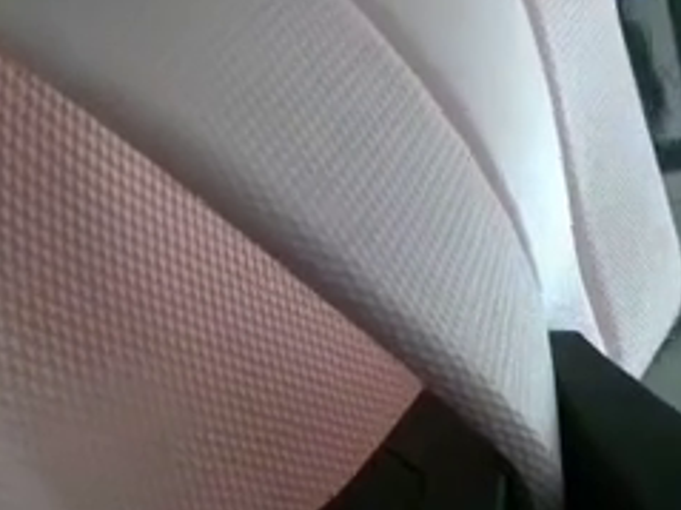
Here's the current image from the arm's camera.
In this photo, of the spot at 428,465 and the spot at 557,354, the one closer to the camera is the spot at 428,465.
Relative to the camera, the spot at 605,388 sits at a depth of 3 inches.
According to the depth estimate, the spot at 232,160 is 3 inches from the camera.
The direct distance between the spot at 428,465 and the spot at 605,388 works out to 1 inch.
